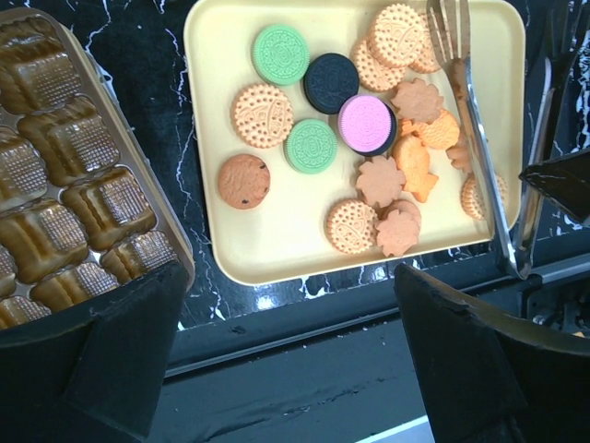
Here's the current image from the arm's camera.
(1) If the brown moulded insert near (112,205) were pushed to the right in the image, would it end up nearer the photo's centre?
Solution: yes
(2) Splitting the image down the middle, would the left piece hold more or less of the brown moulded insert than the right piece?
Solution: more
